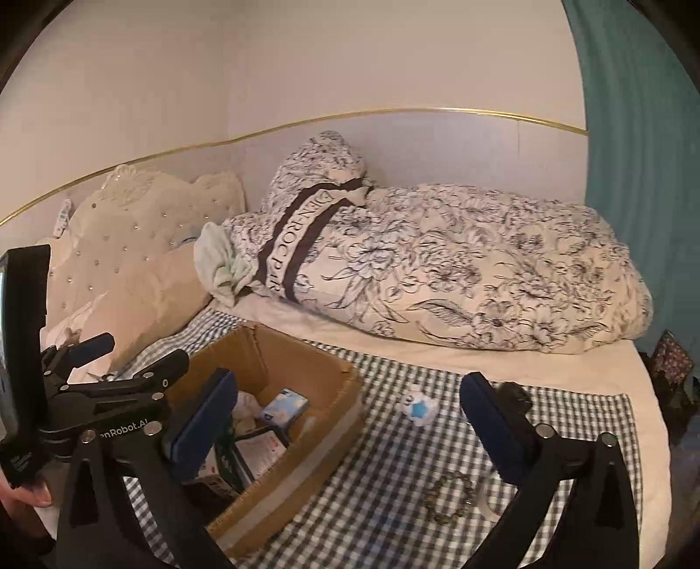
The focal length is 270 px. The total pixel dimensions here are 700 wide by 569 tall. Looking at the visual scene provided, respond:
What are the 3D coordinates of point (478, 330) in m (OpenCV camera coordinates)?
(0.257, 0.073, 0.492)

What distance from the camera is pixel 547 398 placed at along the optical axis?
0.366m

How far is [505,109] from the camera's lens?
0.788m

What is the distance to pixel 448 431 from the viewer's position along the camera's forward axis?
37.3cm

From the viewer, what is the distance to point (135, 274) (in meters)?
0.688

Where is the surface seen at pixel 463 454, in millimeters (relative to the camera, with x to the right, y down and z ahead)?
(172, 243, 330)

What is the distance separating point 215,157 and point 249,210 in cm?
46.0

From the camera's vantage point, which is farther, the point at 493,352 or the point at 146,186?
the point at 146,186

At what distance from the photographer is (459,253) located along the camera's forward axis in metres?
0.557

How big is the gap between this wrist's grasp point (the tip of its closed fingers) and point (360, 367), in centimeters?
40.4

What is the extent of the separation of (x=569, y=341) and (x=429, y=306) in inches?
13.37

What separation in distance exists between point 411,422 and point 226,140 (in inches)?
77.17

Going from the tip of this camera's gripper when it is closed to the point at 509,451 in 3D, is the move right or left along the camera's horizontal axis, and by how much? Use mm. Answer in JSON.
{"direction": "right", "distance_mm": 53}

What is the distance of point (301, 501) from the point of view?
24.9 cm

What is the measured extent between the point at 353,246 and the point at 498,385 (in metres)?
0.419

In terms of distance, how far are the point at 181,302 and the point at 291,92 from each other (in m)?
1.274

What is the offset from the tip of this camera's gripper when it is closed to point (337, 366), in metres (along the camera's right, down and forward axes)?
(-0.017, 0.054, 0.204)

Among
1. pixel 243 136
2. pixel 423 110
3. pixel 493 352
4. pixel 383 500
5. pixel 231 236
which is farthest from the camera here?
pixel 243 136

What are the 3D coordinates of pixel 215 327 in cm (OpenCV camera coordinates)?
(-36.3, 9.0, 66.4)

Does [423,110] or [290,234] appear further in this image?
[423,110]

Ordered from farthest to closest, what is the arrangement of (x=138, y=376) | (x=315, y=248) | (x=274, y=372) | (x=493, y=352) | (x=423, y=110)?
(x=423, y=110), (x=315, y=248), (x=493, y=352), (x=274, y=372), (x=138, y=376)

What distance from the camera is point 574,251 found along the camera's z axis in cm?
48.9

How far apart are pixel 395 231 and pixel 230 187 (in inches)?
55.63

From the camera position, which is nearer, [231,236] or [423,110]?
[231,236]

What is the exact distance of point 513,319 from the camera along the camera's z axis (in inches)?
18.54

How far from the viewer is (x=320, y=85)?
1.101m

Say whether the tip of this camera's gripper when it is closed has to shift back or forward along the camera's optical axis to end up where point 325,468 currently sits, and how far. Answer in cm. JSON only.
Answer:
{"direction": "forward", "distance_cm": 15.2}
